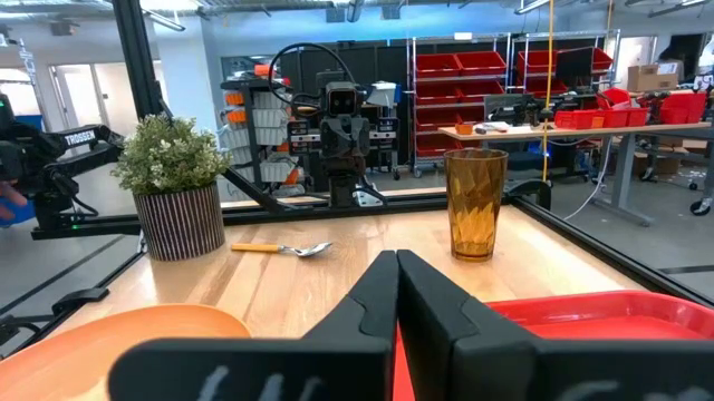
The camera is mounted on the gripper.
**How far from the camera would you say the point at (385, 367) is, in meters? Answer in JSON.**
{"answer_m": 0.035}

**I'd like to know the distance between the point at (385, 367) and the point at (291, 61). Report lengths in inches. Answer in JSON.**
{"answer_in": 193.1}

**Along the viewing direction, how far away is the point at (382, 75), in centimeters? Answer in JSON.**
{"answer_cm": 445.0}

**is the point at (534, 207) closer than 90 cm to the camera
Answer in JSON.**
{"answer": true}

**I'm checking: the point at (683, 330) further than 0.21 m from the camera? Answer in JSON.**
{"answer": true}

